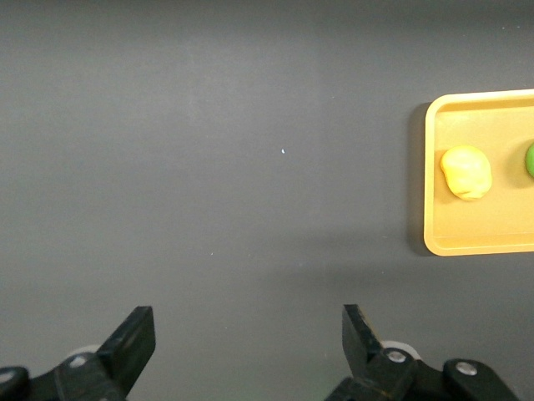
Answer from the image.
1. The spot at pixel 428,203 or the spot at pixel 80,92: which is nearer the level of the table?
spot at pixel 80,92
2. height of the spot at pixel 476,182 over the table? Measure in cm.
4.9
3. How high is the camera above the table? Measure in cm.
56.2
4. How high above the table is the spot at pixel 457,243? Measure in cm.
2.0
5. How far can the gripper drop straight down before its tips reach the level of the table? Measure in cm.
41.0
